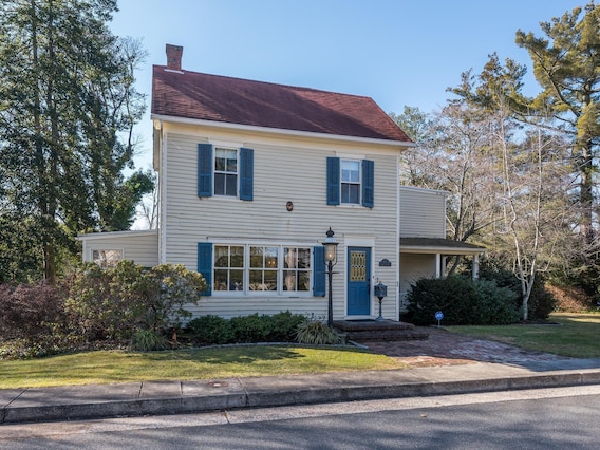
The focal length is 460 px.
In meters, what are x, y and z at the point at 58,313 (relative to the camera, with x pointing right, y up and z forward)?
(-5.36, -1.96, 10.34)

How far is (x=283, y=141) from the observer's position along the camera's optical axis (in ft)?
42.4

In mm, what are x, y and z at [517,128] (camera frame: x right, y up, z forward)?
(11721, 5220, 24720)

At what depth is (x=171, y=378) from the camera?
23.0 ft

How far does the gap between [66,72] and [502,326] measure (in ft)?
61.8

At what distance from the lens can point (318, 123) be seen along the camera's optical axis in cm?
1359

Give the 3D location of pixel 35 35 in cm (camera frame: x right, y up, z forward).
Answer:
(-1033, 741, 1818)

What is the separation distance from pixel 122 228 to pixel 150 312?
14230 mm

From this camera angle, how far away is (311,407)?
618cm

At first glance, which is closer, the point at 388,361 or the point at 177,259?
the point at 388,361

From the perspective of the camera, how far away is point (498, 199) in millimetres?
18933

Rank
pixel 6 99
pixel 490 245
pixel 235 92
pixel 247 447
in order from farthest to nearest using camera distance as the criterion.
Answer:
1. pixel 490 245
2. pixel 6 99
3. pixel 235 92
4. pixel 247 447

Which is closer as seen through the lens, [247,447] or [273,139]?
[247,447]

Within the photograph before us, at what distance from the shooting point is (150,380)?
686 centimetres

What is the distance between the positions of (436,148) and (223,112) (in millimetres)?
14727

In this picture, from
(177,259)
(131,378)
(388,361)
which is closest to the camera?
(131,378)

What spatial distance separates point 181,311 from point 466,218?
16980mm

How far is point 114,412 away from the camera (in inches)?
226

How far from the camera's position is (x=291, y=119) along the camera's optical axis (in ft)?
43.7

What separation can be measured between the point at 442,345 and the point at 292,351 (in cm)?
369

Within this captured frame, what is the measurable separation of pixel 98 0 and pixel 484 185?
18707 mm

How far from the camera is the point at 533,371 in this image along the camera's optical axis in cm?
777

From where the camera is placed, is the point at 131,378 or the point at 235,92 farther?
the point at 235,92
